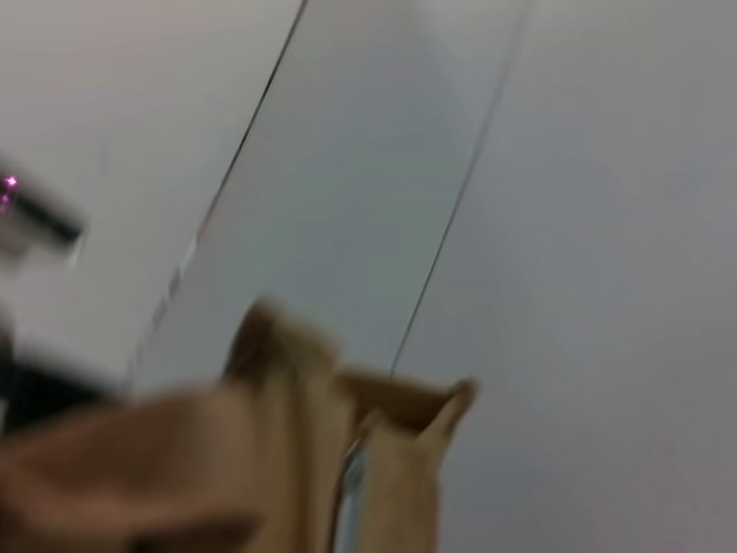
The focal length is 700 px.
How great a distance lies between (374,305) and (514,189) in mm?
199

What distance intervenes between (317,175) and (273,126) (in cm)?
16.4

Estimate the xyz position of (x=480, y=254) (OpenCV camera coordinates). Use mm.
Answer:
(109, -25, 729)

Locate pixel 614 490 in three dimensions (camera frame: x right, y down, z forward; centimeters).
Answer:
(19.0, 17.0, 56.3)

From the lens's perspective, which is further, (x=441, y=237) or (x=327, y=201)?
(x=327, y=201)

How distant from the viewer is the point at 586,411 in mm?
599

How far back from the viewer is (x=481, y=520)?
0.610 metres

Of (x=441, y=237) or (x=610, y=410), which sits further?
(x=441, y=237)

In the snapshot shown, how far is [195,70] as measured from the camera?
103.2 centimetres

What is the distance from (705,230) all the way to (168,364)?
690 millimetres

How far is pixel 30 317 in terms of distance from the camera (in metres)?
0.913

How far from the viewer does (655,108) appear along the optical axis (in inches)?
26.75

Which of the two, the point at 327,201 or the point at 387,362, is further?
the point at 327,201

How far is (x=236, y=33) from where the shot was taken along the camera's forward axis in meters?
1.074

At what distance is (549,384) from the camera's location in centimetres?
62.8

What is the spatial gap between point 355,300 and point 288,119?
36.6 centimetres

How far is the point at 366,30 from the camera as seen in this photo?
3.306 ft

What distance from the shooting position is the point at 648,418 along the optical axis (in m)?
0.570

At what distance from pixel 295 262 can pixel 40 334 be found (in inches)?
13.85

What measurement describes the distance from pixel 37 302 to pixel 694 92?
81.0 cm

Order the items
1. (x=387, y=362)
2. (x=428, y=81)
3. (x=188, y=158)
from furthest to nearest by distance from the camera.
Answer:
(x=188, y=158), (x=428, y=81), (x=387, y=362)

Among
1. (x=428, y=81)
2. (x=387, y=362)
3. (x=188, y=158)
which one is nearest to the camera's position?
(x=387, y=362)

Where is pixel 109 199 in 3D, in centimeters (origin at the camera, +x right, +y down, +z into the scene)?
(-36.6, -10.8, 96.5)
